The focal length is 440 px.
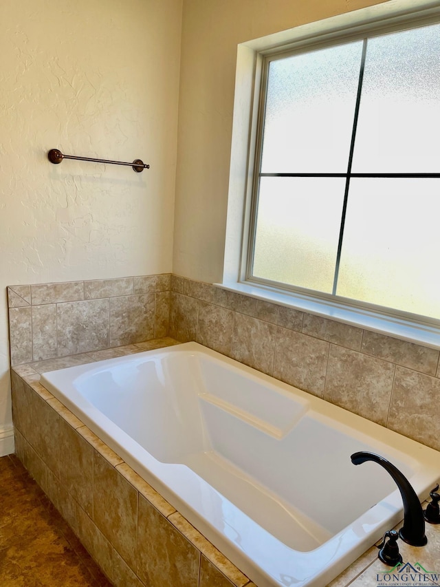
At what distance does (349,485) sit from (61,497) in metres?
1.22

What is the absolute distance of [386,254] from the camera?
1.90 meters

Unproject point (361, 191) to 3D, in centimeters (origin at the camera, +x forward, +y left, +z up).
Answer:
(197, -64, 46)

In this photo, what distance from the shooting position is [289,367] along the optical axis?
2.14m

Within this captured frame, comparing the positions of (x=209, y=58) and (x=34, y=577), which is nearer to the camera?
(x=34, y=577)

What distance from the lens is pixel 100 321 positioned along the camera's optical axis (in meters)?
2.55

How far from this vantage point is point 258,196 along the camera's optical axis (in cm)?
246

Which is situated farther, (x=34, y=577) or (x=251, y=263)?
(x=251, y=263)

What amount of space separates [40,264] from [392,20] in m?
1.96

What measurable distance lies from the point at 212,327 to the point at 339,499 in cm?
117

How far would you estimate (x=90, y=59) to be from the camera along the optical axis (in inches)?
87.8

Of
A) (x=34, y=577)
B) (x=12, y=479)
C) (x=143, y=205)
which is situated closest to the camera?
(x=34, y=577)

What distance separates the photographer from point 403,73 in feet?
5.87

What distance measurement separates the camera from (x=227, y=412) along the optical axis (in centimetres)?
221

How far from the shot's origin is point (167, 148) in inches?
104

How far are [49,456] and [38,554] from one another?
1.27 ft

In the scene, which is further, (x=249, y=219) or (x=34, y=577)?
(x=249, y=219)

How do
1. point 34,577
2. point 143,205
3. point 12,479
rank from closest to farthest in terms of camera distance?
point 34,577, point 12,479, point 143,205

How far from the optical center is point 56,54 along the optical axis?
211cm

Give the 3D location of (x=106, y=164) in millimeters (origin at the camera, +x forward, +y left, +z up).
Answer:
(2393, 617, 702)

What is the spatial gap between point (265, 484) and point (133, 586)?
721mm

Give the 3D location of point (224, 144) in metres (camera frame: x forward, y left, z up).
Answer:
(2.38, -0.02, 0.81)

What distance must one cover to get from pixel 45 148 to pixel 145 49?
82cm
